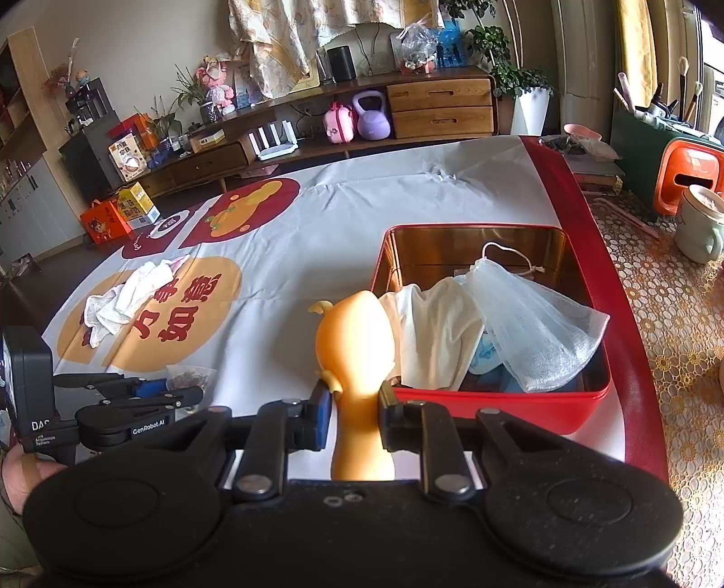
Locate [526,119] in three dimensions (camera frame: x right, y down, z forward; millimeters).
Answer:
(832, -917, 1297)

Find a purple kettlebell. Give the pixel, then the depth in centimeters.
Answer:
[371, 116], 147.4 centimeters

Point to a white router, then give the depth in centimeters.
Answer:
[274, 138], 175.7 centimeters

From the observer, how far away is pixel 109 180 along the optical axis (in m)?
1.843

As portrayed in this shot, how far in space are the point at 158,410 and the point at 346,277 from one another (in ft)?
0.803

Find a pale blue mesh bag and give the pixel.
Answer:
(530, 326)

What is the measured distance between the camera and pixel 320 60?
1.476 metres

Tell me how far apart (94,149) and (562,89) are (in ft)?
9.538

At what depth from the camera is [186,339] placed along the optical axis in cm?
37.6

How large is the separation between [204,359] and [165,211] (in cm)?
217.0

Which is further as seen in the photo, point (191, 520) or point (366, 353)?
point (366, 353)

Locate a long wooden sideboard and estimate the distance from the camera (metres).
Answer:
[439,106], 1.360 metres

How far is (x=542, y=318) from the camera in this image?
202 mm

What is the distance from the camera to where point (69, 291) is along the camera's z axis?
5.763 ft

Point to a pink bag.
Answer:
(337, 122)

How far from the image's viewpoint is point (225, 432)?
0.256 ft

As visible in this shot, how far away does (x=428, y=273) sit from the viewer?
35.2 cm

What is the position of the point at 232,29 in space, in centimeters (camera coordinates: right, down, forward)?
(-66.1, -150.4, 126.4)

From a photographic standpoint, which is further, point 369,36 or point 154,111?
point 154,111

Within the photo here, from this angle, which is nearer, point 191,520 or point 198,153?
point 191,520

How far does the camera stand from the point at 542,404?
6.93 inches

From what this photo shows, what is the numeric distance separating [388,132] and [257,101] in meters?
0.835
